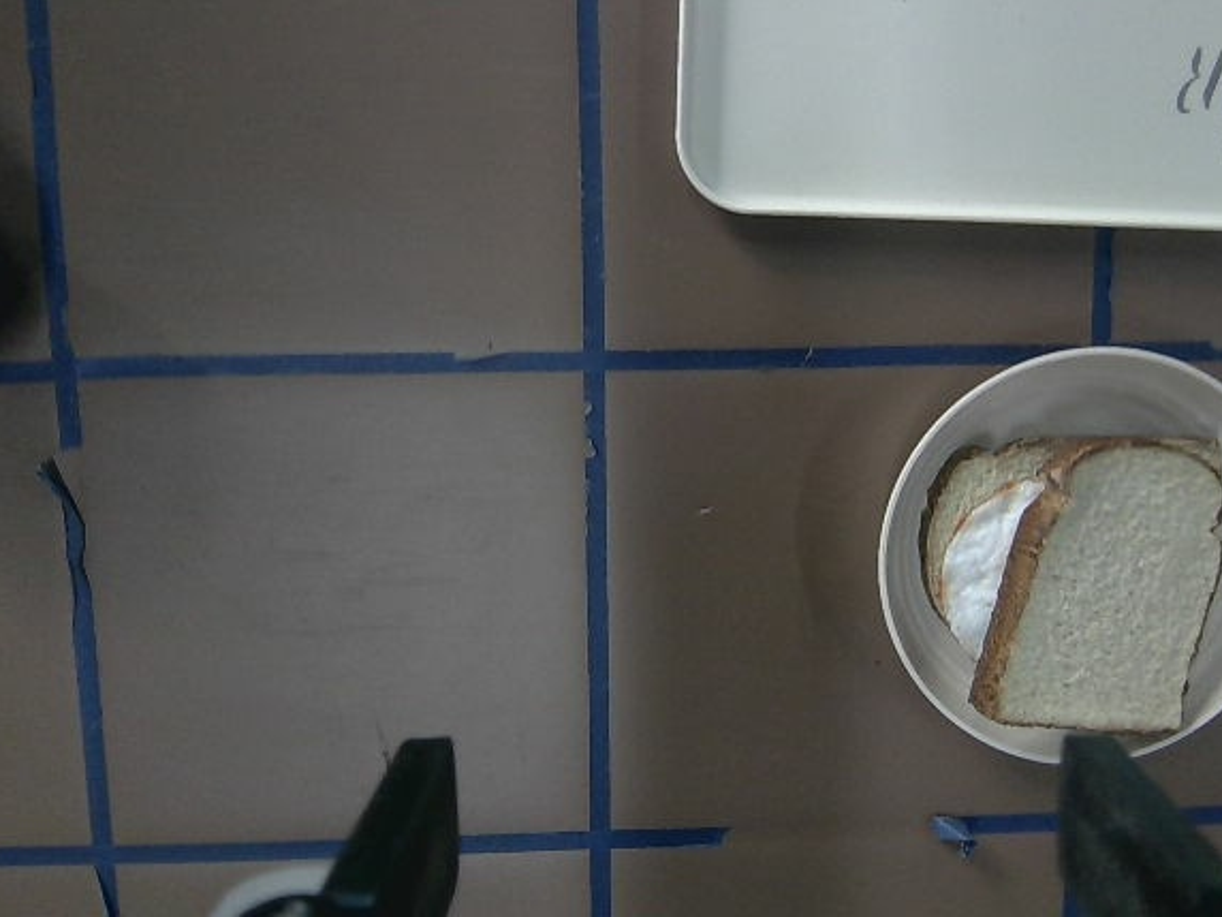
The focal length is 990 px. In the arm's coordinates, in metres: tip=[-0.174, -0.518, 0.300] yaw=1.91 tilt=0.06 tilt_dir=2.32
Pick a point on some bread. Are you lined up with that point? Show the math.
Bread: at (1105, 586)
Where the gripper would land: (667, 470)
Offset right in the image ≈ 0.197 m
Offset up in the image ≈ -0.054 m
Image right, in the arm's axes = (cos(yaw), sin(yaw)) = (cos(1.91), sin(1.91)) = (-0.333, 0.943)
Image up, in the arm's axes = (-sin(yaw), cos(yaw)) = (-0.943, -0.333)
Move = offset right × image right + offset up × image up = 0.197 × (-0.333, 0.943) + (-0.054) × (-0.943, -0.333) = (-0.015, 0.204) m
Target = tip + move = (-0.174, -0.518) + (-0.015, 0.204) = (-0.189, -0.314) m
Length of the move = √((-0.015)² + 0.204²) = 0.205 m
Lined up (within 0.02 m)? 0.205 ≥ 0.02, so no
